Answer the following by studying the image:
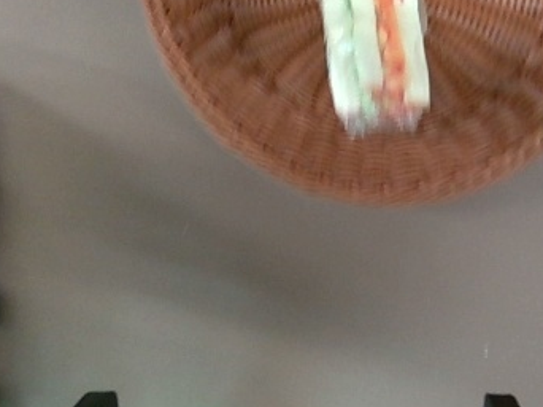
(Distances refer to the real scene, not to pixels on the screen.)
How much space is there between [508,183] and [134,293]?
0.338 m

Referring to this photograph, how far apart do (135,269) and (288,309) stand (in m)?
0.138

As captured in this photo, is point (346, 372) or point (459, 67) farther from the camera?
point (346, 372)

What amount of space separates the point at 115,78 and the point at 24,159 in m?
0.115

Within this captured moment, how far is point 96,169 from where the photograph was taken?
20.53 inches

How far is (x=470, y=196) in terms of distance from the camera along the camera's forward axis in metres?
0.453

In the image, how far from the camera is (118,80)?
1.576ft

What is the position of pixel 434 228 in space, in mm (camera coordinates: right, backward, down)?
(128, -473, 19)

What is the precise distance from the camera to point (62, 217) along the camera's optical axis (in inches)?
21.69

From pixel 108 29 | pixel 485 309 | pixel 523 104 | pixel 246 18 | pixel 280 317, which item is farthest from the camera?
pixel 280 317

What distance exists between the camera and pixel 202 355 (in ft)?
1.924

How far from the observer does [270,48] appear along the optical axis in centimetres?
42.6

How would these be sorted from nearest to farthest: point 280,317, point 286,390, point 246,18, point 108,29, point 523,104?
point 523,104 → point 246,18 → point 108,29 → point 280,317 → point 286,390

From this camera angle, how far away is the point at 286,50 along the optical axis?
424 millimetres

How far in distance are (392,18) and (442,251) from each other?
22.5 cm

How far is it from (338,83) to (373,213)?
18.6 cm

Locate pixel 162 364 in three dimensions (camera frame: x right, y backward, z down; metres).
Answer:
(-0.101, -0.603, 0.153)

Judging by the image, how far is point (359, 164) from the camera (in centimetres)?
42.4

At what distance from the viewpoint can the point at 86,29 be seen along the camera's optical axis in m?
0.468

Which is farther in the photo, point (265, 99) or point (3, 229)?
point (3, 229)

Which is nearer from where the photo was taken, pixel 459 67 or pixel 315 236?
pixel 459 67

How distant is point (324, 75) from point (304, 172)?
2.73 inches

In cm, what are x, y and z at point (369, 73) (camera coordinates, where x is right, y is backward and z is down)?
(5.0, -30.7, -6.5)
